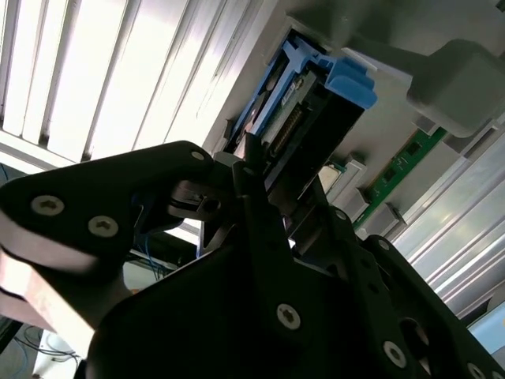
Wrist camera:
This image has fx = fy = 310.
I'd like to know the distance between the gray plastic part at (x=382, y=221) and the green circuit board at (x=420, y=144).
3.2 inches

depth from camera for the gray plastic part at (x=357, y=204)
11.3 inches

